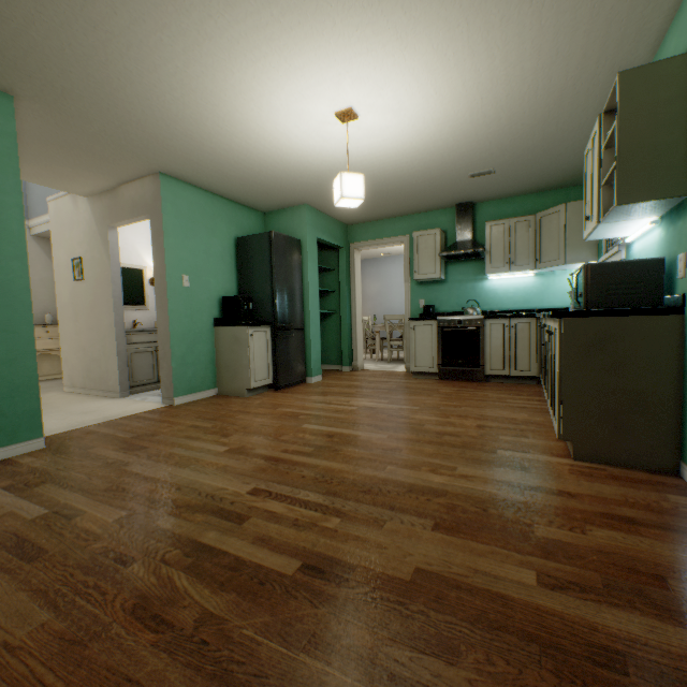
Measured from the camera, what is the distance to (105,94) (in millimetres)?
2406

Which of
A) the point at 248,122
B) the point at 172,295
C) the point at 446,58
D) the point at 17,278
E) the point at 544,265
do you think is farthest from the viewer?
the point at 544,265

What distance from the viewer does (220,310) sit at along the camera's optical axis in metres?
4.36

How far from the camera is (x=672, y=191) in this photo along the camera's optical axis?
177 centimetres

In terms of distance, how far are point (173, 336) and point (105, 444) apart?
1465 mm

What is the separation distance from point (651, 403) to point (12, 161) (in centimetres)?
432

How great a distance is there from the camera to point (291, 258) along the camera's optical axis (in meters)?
4.57

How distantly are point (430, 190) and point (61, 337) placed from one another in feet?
17.8

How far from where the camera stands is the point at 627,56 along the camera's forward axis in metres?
2.20

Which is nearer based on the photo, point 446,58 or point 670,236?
point 670,236

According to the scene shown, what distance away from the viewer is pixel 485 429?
104 inches

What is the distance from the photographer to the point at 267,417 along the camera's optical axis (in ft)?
10.5

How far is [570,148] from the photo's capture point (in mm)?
3396

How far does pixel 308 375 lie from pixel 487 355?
2.45 metres

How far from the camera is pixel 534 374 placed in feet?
14.0

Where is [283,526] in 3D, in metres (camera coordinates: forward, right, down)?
(1.48, -0.26, 0.79)

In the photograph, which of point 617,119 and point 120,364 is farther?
point 120,364

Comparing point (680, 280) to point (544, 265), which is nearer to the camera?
point (680, 280)

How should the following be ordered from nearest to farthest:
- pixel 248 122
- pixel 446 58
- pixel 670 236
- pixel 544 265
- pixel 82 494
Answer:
pixel 82 494 → pixel 670 236 → pixel 446 58 → pixel 248 122 → pixel 544 265

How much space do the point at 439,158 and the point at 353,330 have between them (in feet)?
10.1

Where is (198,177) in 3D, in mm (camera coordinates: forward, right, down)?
(3799, -1609, -1834)

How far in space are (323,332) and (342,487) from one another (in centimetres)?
459

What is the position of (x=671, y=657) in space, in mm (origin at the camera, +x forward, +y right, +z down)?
(867, 827, 792)
